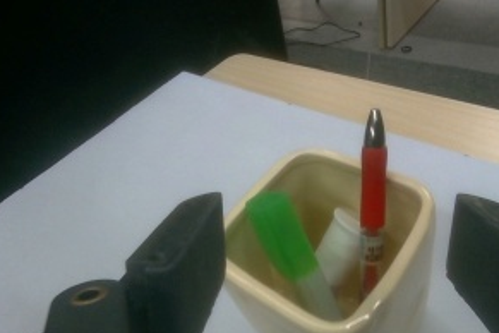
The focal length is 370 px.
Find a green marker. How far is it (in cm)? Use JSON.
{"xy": [283, 239], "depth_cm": 16.5}
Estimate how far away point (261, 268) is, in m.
0.206
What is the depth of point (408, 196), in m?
0.172
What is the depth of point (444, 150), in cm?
33.5
